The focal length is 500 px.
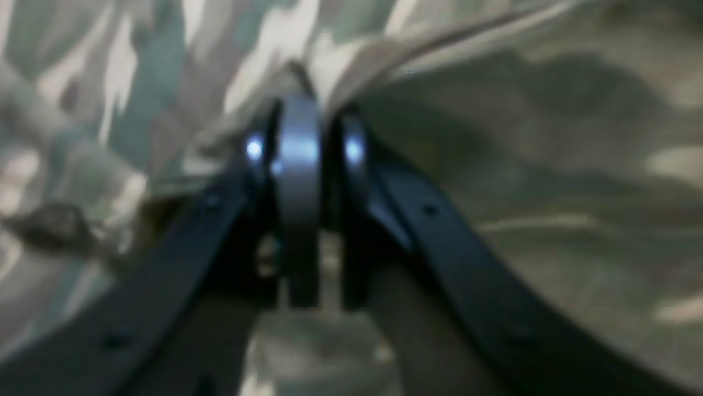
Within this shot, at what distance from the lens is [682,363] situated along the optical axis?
0.557ft

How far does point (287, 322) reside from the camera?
17.4cm

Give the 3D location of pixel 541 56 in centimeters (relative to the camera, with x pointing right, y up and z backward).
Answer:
(5.7, 4.3, -15.3)

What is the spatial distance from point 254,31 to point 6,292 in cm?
12.3

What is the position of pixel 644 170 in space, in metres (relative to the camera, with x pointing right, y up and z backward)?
(0.089, 0.009, -0.158)

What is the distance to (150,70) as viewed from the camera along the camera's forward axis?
17.7 centimetres

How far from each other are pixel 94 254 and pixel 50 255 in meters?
0.015

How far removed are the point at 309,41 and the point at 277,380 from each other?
119mm

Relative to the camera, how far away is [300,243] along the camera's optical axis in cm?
9.4

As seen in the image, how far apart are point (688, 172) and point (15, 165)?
21.9cm

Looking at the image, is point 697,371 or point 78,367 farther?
point 697,371

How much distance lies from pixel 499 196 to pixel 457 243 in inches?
3.59

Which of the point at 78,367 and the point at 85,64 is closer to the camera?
the point at 78,367

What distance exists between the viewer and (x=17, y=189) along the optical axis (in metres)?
0.167

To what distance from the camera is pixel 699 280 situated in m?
0.165

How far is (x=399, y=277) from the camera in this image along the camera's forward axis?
82 mm

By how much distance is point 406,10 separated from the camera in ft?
0.580

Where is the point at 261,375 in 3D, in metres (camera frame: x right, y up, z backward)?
(-0.031, -0.060, -0.173)

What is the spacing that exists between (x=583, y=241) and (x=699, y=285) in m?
0.038

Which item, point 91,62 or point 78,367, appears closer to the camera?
point 78,367

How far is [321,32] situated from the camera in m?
0.178
